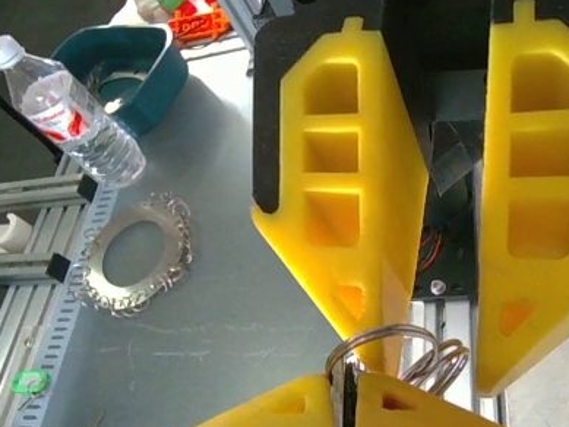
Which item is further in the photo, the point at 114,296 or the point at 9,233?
the point at 9,233

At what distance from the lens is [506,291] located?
0.092 m

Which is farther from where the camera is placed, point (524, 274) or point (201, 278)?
point (201, 278)

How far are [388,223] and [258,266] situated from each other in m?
0.519

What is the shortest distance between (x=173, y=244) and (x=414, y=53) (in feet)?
1.865

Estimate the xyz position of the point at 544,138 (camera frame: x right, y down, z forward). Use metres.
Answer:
(0.043, -0.012, 0.090)

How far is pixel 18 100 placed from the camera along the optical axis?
66.0 centimetres

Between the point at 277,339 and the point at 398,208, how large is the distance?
1.541ft

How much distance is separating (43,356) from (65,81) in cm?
31.2

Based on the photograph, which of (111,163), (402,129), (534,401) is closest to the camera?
(402,129)

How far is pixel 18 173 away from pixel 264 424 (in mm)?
2472

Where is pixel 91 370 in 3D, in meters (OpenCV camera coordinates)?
(-0.206, 0.168, 0.641)

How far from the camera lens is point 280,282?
1.958 feet

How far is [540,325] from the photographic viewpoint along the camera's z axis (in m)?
0.090

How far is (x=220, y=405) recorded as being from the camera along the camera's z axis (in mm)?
555

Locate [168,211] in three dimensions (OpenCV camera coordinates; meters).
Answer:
(-0.137, -0.003, 0.707)

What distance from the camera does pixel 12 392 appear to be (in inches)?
26.60

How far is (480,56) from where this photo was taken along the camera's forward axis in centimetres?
13.2

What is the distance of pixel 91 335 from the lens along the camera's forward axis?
667mm

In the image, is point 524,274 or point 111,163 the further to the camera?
point 111,163

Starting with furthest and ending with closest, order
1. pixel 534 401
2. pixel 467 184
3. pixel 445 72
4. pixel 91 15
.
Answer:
pixel 91 15 → pixel 467 184 → pixel 534 401 → pixel 445 72

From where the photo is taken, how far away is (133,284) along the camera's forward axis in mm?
673
